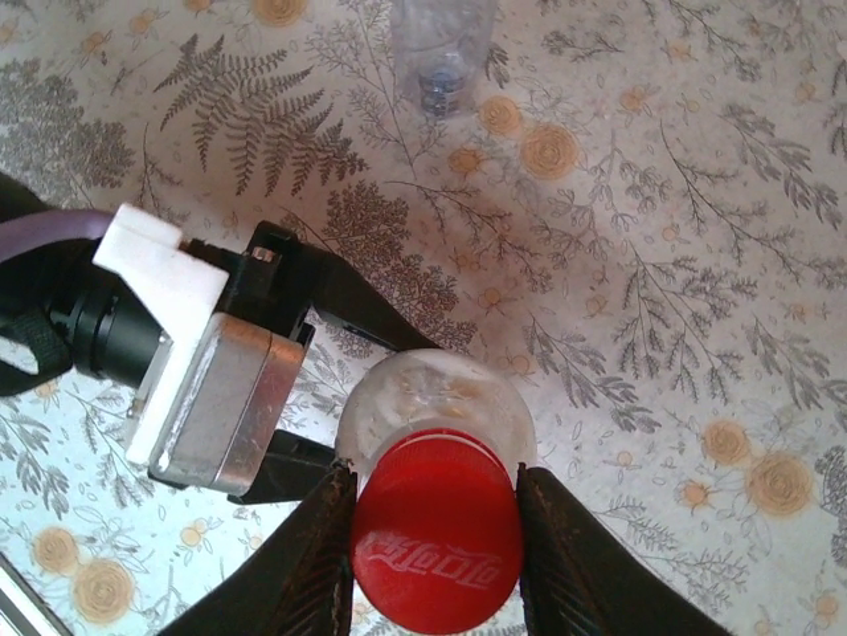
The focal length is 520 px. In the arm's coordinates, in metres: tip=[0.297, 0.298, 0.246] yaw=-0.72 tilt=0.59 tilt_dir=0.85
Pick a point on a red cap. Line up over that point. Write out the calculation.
Red cap: at (437, 549)
Where the gripper would land: (436, 495)
Error right in the picture ≈ 0.000 m
Error up in the picture ≈ -0.006 m
Picture right, in the arm's axes = (cos(yaw), sin(yaw)) = (cos(-0.72), sin(-0.72)) = (0.752, -0.659)
Picture up, in the arm's axes = (-sin(yaw), cos(yaw)) = (0.659, 0.752)
Move = error right × picture right + error up × picture up = 0.000 × (0.752, -0.659) + (-0.006) × (0.659, 0.752) = (-0.004, -0.005) m
Target = tip + move = (0.297, 0.298) + (-0.004, -0.005) = (0.293, 0.293) m
Distance to move = √((-0.004)² + (-0.005)²) = 0.006 m
Lined up already (within 0.02 m)? 0.006 < 0.02, so yes
